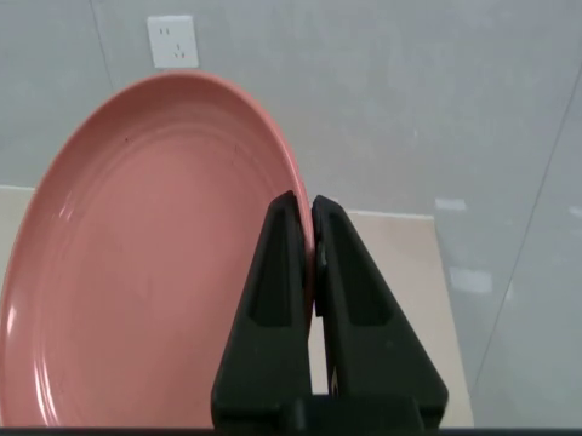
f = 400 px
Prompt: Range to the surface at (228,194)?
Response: Around 6 in.

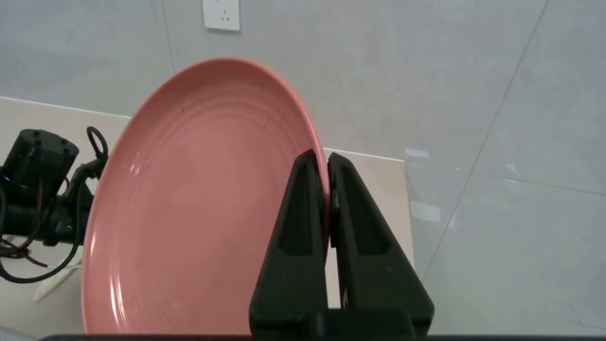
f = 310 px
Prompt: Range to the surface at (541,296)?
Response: Around 36 in.

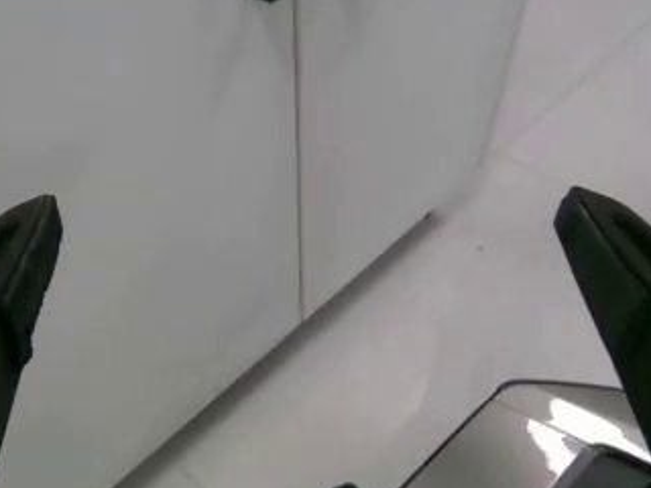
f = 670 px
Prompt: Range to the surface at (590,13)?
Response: Around 60 in.

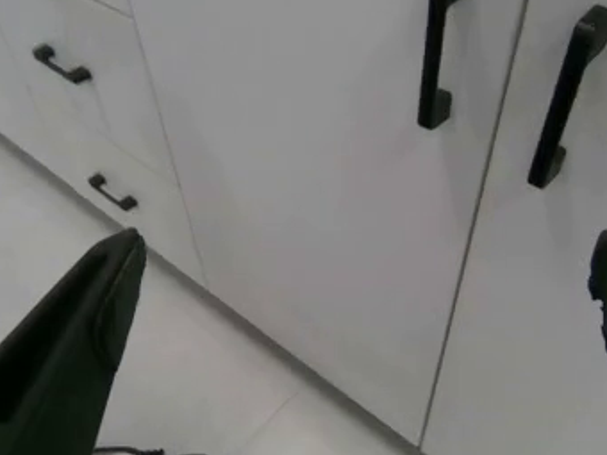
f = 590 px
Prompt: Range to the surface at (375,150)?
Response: Around 18 in.

